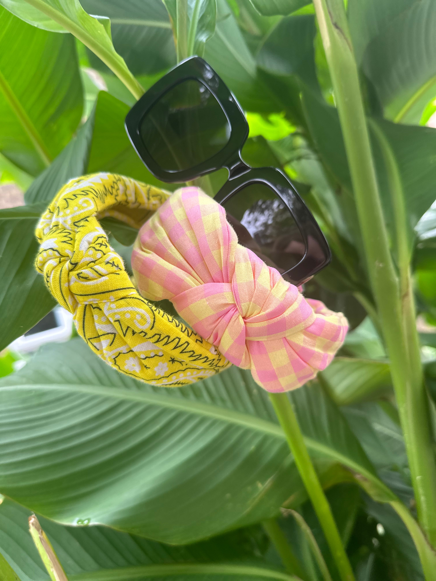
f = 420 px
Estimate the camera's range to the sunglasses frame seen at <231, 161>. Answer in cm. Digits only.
27.3

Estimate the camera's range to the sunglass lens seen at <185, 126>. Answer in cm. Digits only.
28.3

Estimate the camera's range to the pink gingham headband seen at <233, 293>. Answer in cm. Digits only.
21.6

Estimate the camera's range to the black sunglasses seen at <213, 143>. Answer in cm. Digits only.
27.8

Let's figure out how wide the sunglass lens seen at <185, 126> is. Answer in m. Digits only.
0.052

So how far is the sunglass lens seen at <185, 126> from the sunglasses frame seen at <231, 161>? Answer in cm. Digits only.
4.1

